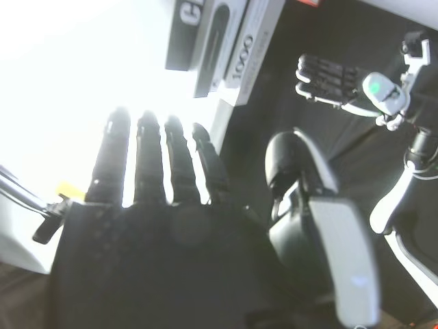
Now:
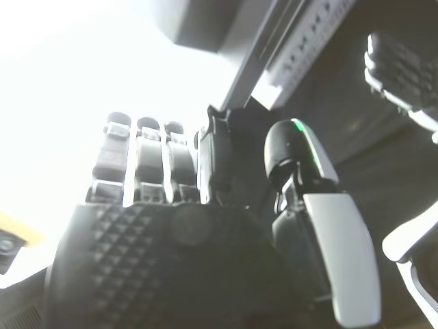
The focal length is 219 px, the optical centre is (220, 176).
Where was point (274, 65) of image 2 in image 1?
[225, 75]
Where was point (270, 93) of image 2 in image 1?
[230, 93]
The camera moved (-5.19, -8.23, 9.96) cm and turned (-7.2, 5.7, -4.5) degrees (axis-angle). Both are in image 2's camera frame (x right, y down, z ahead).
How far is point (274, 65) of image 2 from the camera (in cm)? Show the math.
In image 1: (225, 75)
Lens distortion: small
Corrected for the turn = (225, 75) rotated by (7.2, -5.7, 4.5) degrees = (212, 39)
Parallax in x = 212 - 274 = -62 px
Pixels from centre = 212 - 220 = -8 px
Depth = (focal length * move right - pixels from centre * move ahead) / parallax = (219 * (-5.19) - (-8) * 9.96) / (-62) = (-1136.61 - (-79.68)) / (-62) = -1056.93 / (-62) = 17.0 cm
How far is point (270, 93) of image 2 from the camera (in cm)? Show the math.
In image 1: (230, 93)
Lens distortion: small
Corrected for the turn = (230, 93) rotated by (7.2, -5.7, 4.5) degrees = (216, 60)
Parallax in x = 216 - 270 = -54 px
Pixels from centre = 216 - 220 = -4 px
Depth = (focal length * move right - pixels from centre * move ahead) / parallax = (219 * (-5.19) - (-4) * 9.96) / (-54) = (-1136.61 - (-39.84)) / (-54) = -1096.77 / (-54) = 20.3 cm
